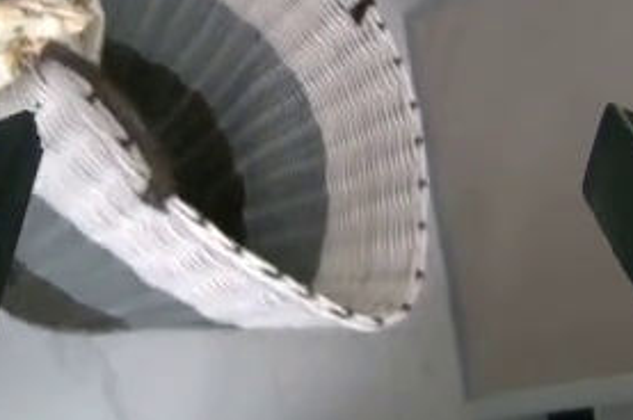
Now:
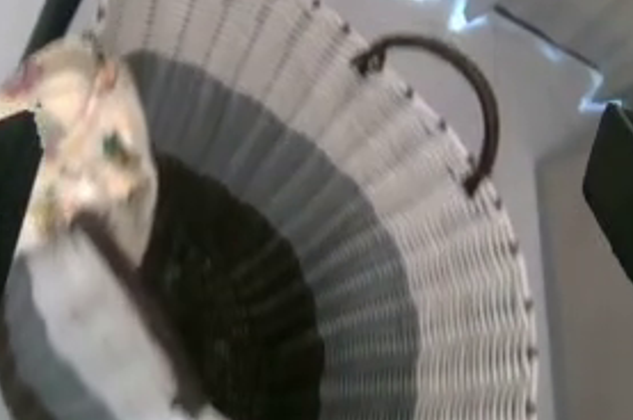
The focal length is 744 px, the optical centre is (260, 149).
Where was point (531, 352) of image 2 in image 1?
[418, 140]
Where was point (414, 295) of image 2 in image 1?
[318, 117]
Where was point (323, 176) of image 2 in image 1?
[227, 28]
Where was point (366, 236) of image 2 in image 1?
[271, 75]
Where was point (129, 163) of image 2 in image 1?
[82, 3]
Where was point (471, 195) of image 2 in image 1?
[359, 22]
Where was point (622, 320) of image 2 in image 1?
[486, 143]
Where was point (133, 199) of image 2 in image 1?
[87, 35]
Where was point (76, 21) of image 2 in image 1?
out of view
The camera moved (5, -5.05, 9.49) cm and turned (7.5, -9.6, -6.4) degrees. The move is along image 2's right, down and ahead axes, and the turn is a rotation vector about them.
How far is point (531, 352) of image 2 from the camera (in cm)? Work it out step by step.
Match in image 1: (418, 140)
Lens distortion: small
With the camera's turn undone = (418, 140) rotated by (-7.5, 9.6, 6.4) degrees = (551, 266)
Parallax in y = 266 - 352 = -86 px
Pixels from centre = 266 - 149 = 117 px
Depth = (focal length * move down - pixels from centre * move ahead) / parallax = (744 * (-5.05) - 117 * 9.49) / (-86) = (-3757.2 - 1110.33) / (-86) = -4867.53 / (-86) = 56.6 cm
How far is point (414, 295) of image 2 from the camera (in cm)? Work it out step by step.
Match in image 1: (318, 117)
Lens distortion: small
With the camera's turn undone = (318, 117) rotated by (-7.5, 9.6, 6.4) degrees = (444, 229)
Parallax in y = 229 - 295 = -66 px
Pixels from centre = 229 - 149 = 80 px
Depth = (focal length * move down - pixels from centre * move ahead) / parallax = (744 * (-5.05) - 80 * 9.49) / (-66) = (-3757.2 - 759.2) / (-66) = -4516.4 / (-66) = 68.4 cm
